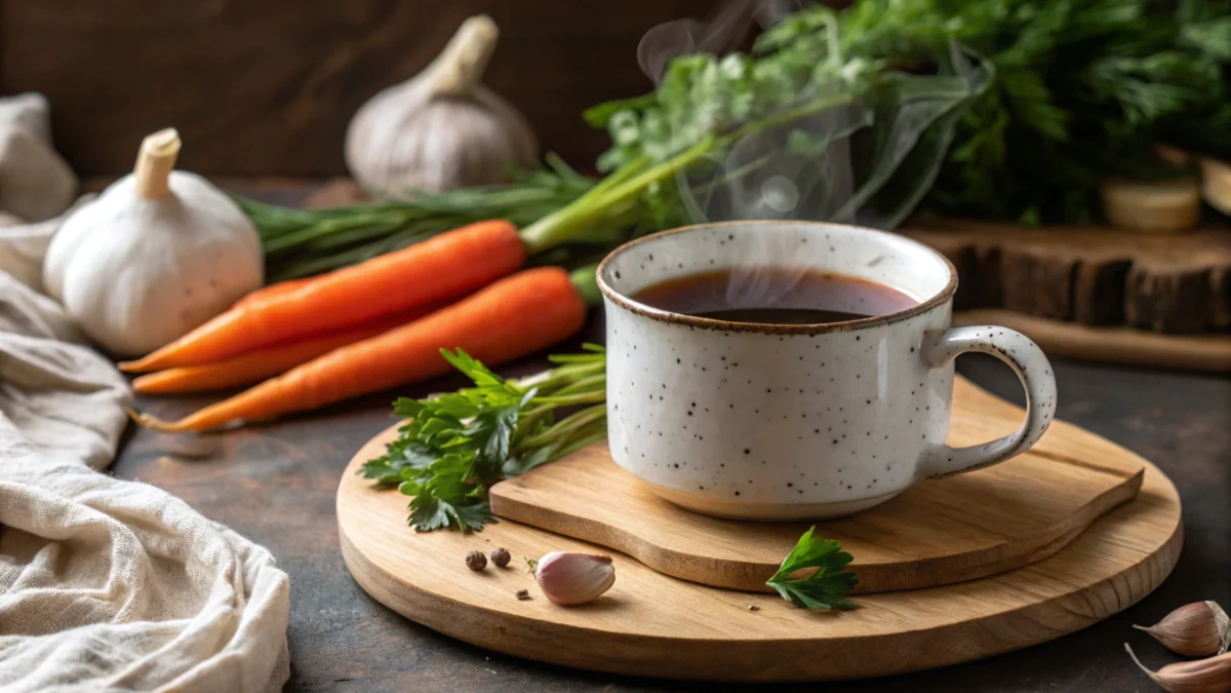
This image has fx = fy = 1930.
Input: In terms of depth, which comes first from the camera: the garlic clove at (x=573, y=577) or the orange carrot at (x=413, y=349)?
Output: The garlic clove
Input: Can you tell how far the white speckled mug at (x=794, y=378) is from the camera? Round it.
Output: 51 cm
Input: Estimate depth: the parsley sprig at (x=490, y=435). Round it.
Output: 58 cm
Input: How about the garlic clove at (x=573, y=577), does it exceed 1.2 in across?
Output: Nope
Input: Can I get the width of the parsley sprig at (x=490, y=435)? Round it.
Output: 4 cm
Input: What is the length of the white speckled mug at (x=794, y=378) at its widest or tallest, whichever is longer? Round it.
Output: 12 cm
